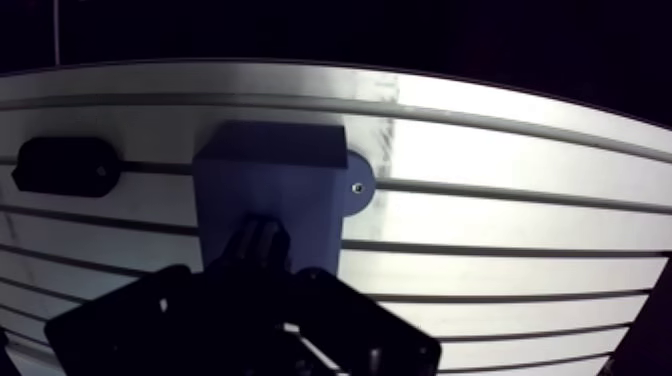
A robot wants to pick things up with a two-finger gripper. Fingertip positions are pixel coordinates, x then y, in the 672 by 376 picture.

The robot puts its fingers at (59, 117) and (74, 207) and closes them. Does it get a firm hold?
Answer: Yes

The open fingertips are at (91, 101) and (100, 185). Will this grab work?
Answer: No

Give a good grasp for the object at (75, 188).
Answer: [[61, 124], [75, 202]]

